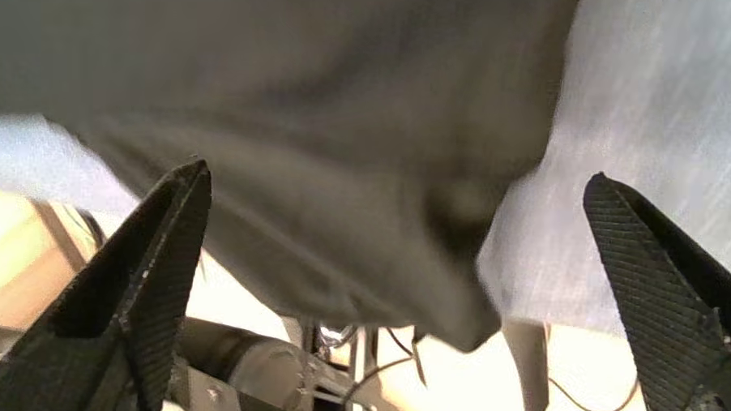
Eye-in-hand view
For the loose cloth at (238, 19) versus the point at (574, 241), the deeper object is the point at (574, 241).
The point at (356, 168) appears at a camera distance of 13.5 centimeters.
Looking through the camera, the point at (694, 93) is about 11.0 centimeters away.
The image puts the point at (515, 224) at a depth of 15.3 centimeters.
Looking through the camera, the point at (634, 86) is about 11.4 centimeters away.
Of the point at (96, 165) and the point at (610, 81), the one nearer the lens is the point at (610, 81).
The loose cloth at (238, 19) and the point at (96, 165) sit about 11.8 centimeters from each other.
